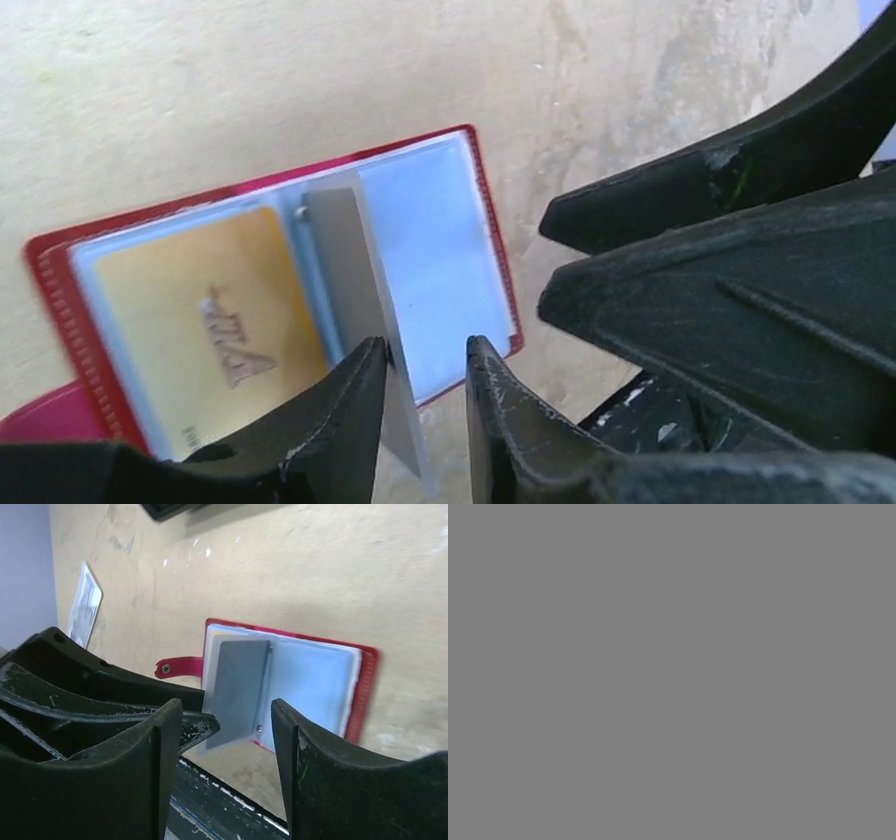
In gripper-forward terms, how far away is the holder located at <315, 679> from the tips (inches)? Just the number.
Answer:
1.5
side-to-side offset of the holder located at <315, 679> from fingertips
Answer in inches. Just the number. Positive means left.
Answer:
-2.5
